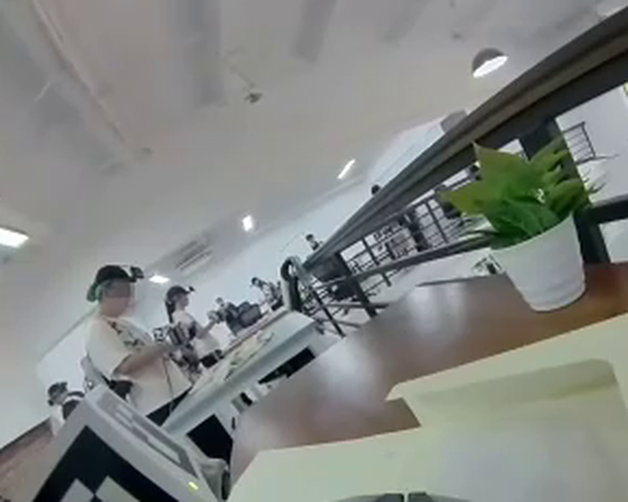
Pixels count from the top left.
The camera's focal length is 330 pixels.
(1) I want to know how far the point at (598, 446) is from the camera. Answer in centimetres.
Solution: 12.3 centimetres
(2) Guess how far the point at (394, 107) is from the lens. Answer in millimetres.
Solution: 4518 millimetres
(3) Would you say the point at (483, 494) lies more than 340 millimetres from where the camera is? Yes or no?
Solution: no
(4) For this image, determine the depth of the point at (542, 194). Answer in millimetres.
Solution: 301 millimetres
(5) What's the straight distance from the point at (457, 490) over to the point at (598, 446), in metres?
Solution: 0.102 metres
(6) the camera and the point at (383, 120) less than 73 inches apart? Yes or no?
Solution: no
